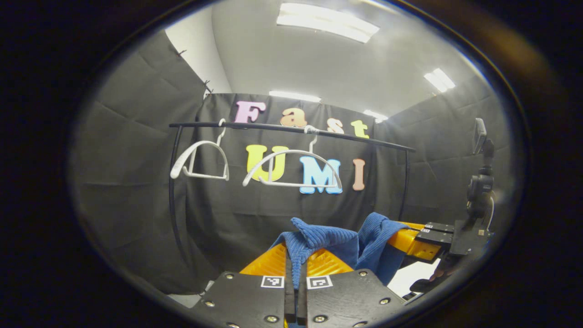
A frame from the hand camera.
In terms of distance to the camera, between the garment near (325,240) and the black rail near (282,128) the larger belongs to the black rail.
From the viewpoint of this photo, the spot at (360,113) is 132.8 cm away.
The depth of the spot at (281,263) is 8.9 cm.
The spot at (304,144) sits 117.9 cm from the camera.
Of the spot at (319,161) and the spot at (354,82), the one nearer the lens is the spot at (319,161).
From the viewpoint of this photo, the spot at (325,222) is 98.2 cm away.
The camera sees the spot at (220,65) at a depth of 172.2 cm.
